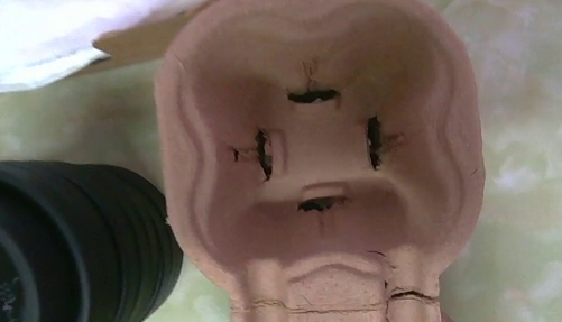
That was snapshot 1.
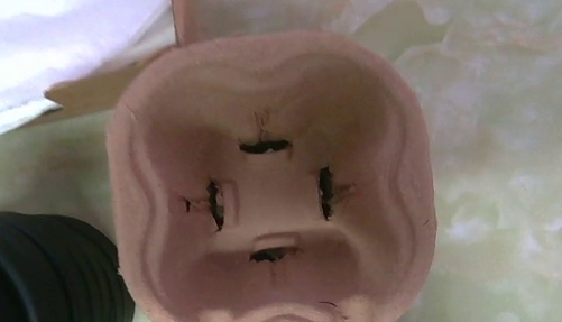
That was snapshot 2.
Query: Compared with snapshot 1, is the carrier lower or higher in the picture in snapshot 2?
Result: lower
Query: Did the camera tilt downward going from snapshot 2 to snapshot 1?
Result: yes
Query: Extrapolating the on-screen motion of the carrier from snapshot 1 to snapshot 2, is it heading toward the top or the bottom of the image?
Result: the bottom
